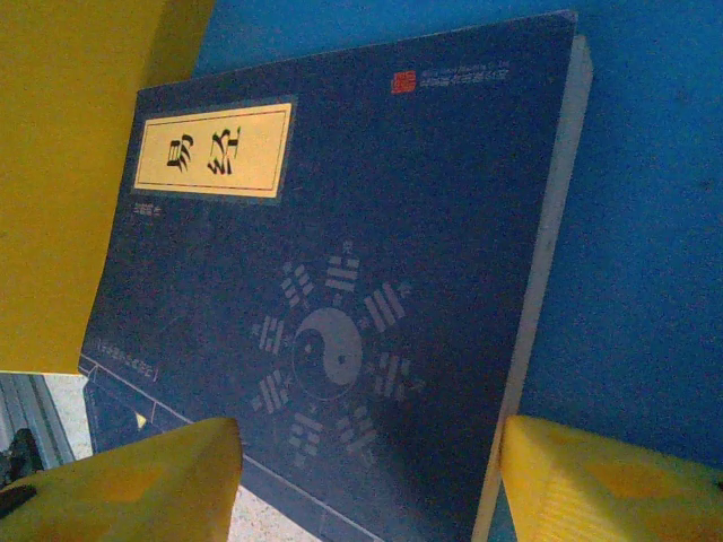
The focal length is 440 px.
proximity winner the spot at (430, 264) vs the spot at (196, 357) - the spot at (430, 264)
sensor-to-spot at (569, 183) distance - 10.0 cm
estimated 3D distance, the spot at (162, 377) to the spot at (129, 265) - 5.3 cm
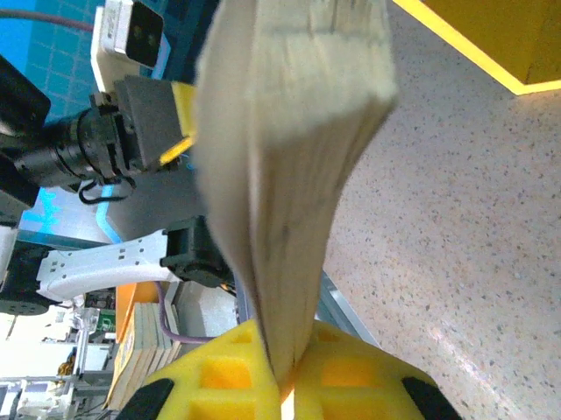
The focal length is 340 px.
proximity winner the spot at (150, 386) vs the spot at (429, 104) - the spot at (150, 386)
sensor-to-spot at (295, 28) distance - 5.1 cm
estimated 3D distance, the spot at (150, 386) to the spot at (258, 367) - 2.0 cm
